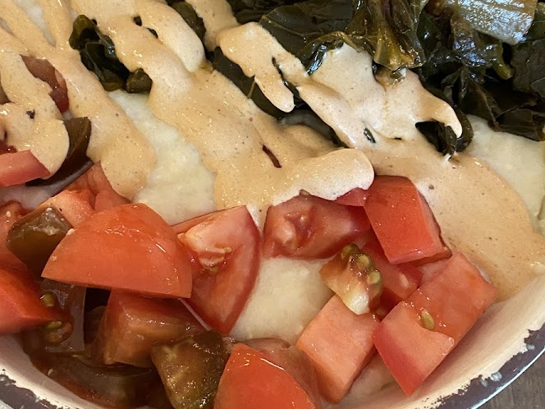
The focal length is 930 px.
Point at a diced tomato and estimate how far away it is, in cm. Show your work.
Location: (124, 255)
Opposite edges: (57, 248), (189, 260)
Apparent size = sqrt((189 - 57)^2 + (260 - 248)^2) = 133 px
Physical size: about 3.9 cm
Depth = focal length * physical size / apparent size = 930 * 3.9 / 133 = 27.3 cm
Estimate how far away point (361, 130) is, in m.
0.31
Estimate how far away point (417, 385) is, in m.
0.27
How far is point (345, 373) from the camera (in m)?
0.28
